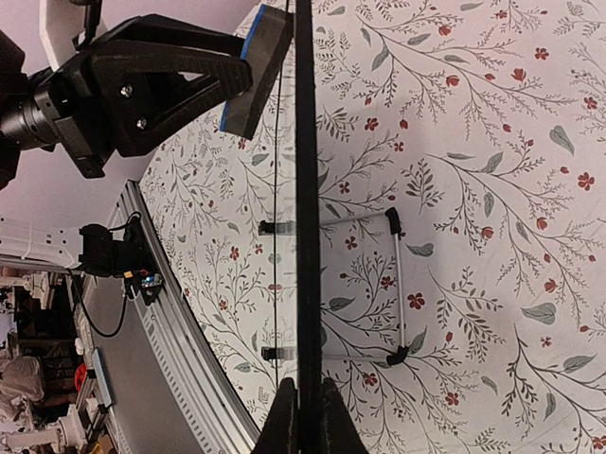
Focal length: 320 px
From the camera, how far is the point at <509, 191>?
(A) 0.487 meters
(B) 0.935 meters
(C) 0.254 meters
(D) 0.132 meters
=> (C)
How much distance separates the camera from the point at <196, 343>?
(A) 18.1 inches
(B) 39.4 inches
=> (A)
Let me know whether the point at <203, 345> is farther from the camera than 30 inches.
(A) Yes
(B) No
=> (B)
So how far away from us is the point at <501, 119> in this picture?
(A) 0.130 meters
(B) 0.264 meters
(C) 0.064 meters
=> (B)
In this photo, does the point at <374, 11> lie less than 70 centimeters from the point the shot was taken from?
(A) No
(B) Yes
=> (B)
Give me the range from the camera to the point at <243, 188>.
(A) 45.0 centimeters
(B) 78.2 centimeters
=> (A)
